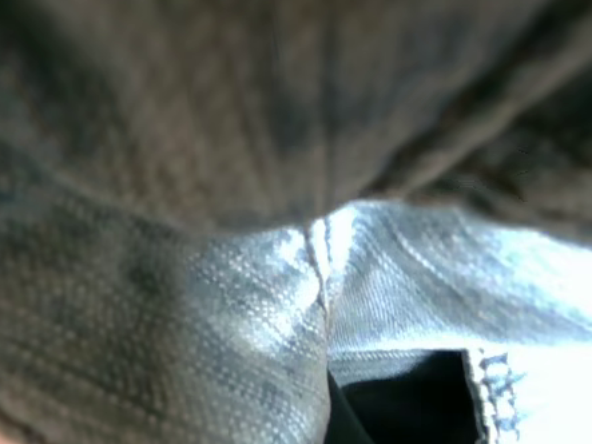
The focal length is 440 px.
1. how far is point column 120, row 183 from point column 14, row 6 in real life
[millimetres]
approx. 36 millimetres
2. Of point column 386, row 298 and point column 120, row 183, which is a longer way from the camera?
point column 386, row 298
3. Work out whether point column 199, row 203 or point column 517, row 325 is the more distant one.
point column 517, row 325
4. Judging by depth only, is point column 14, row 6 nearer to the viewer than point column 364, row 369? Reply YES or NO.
YES
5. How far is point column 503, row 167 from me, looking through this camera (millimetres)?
approx. 110 millimetres
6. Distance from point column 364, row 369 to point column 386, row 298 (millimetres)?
approx. 27 millimetres
